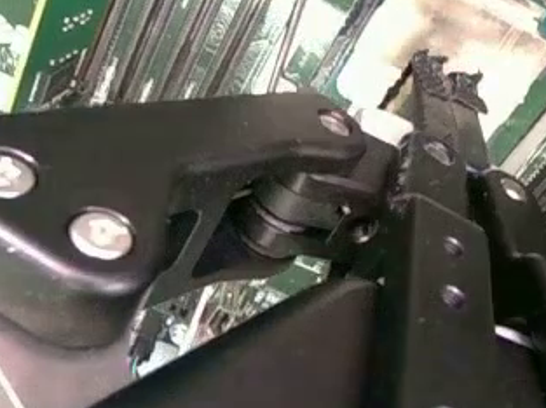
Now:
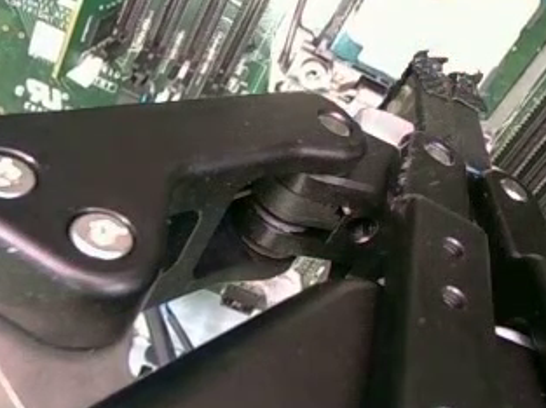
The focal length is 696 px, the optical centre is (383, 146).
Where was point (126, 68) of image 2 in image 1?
hidden
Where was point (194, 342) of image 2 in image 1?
hidden
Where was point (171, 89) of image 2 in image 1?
hidden
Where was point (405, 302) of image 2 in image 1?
on the gripper
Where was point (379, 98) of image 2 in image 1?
hidden
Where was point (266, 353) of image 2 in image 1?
on the gripper
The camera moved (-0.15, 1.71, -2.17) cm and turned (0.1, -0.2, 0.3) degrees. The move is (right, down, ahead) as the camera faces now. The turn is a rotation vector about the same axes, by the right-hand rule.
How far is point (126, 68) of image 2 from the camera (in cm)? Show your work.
In image 1: hidden, so can't triangulate
Estimated depth ≈ 19.8 cm
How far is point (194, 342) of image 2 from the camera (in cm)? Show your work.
In image 1: hidden, so can't triangulate
Estimated depth ≈ 29.8 cm
